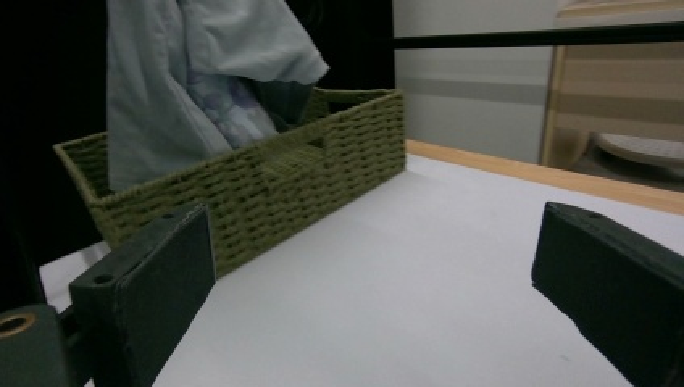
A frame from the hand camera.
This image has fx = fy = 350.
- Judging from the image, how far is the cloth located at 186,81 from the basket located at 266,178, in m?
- 0.118 m
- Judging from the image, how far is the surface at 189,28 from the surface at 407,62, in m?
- 1.576 m
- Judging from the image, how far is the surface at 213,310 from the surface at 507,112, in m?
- 1.500 m
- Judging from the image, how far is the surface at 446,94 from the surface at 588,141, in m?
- 0.868 m
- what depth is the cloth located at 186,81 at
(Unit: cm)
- 31.4 cm
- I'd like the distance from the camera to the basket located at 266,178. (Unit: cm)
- 36.8 cm
